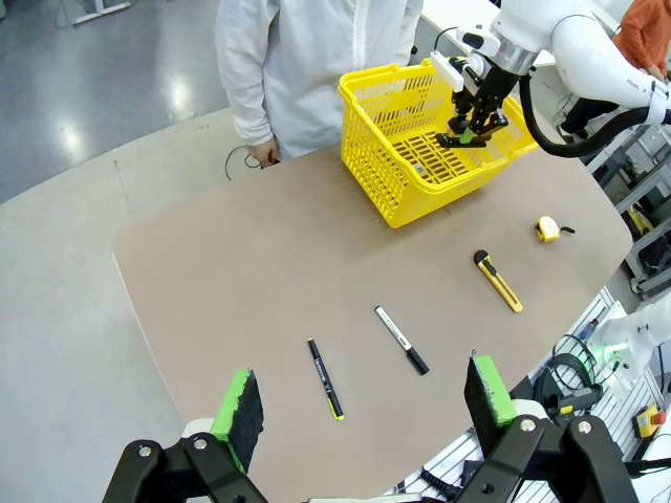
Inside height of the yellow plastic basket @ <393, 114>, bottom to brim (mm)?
184 mm

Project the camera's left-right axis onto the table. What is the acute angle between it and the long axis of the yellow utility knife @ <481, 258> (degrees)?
57 deg

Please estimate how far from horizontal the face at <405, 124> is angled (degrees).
83 deg

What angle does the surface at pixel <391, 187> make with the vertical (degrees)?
7 deg

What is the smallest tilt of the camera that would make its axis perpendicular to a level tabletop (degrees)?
28 deg

